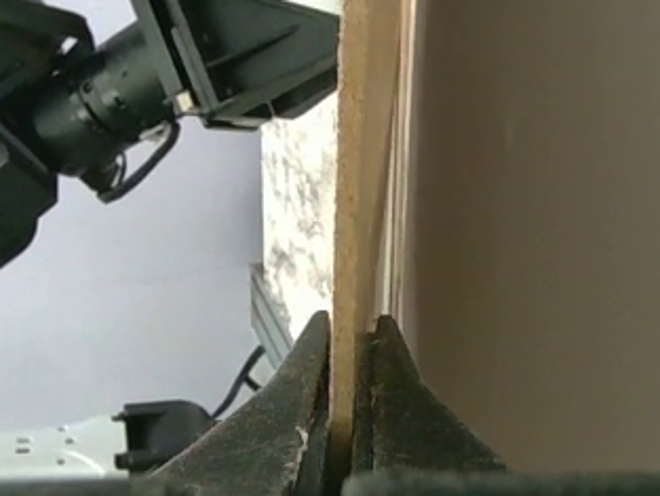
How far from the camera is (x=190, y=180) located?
0.844 metres

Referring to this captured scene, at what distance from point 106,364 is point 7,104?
18.83 inches

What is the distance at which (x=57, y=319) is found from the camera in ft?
2.831

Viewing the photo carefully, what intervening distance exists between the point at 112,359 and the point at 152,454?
12.74 inches

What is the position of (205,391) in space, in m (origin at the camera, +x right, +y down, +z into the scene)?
(-0.136, 0.158, 0.932)

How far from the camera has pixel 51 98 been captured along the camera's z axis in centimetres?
46.2

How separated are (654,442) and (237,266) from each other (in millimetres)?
688

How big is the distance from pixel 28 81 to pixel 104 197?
8.6 cm

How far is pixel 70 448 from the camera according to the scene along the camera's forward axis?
1.889 ft

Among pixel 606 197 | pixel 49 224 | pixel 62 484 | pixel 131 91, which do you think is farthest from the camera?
pixel 49 224

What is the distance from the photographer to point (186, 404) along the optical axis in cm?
63.3

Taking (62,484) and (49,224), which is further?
(49,224)

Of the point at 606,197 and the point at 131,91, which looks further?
the point at 131,91

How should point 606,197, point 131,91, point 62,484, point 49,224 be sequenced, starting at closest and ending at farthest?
point 62,484
point 606,197
point 131,91
point 49,224

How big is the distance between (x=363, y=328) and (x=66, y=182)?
0.746 meters

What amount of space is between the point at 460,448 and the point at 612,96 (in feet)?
0.593

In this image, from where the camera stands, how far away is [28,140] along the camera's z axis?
47.1 centimetres

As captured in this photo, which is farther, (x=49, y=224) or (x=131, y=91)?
(x=49, y=224)

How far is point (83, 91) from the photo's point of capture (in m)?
0.454

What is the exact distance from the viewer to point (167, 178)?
838mm

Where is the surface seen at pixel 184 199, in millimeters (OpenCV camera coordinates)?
(-145, -49, 849)

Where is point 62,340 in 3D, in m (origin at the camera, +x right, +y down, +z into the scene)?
(-0.272, 0.094, 0.871)

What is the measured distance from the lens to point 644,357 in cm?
23.2
